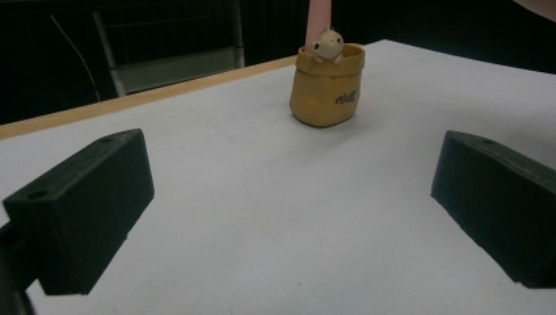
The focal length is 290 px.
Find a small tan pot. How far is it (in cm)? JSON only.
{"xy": [327, 82], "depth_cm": 29.7}
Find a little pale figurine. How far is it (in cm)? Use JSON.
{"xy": [327, 45], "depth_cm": 27.2}
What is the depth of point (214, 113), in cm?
35.7
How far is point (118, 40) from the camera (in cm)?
145.4
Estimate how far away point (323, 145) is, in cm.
29.7
